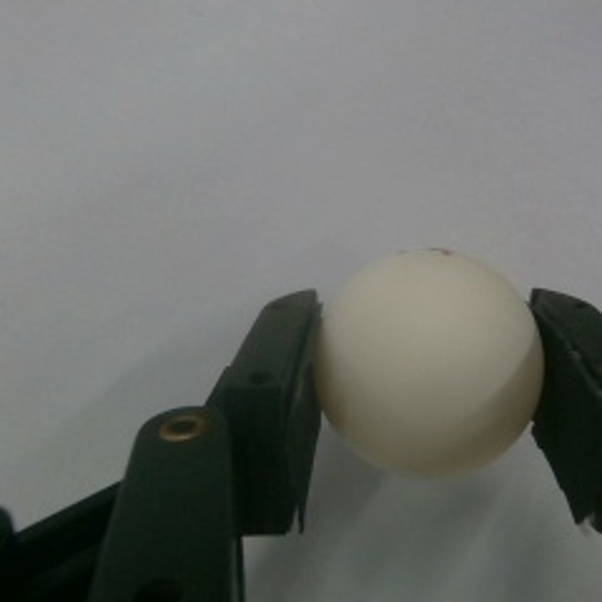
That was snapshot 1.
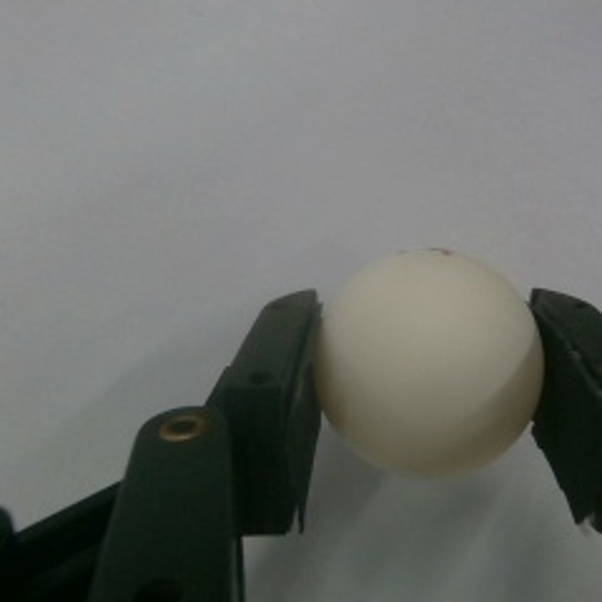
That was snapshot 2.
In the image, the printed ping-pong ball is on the right.
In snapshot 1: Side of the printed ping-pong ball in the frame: right.
